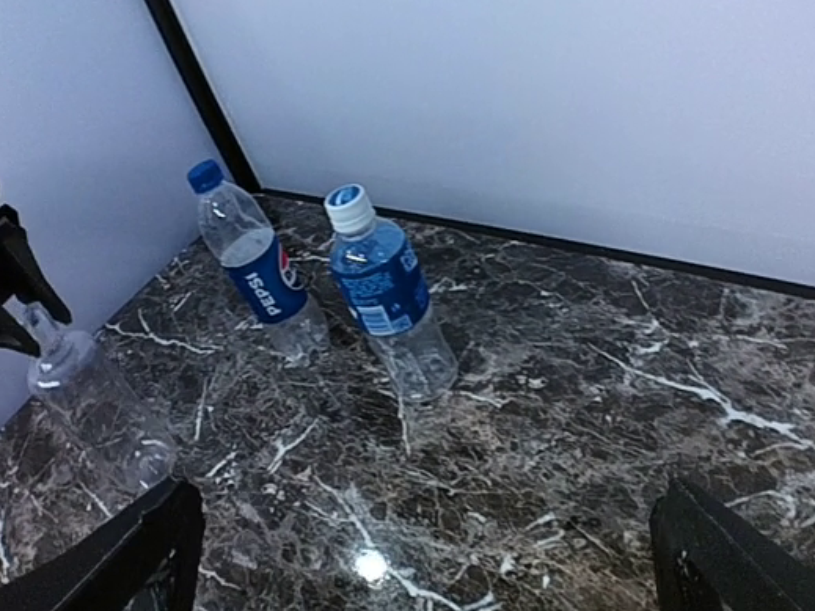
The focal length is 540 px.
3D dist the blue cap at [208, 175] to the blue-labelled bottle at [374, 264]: 18 cm
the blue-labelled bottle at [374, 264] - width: 6 cm
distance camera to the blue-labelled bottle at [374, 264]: 38 cm
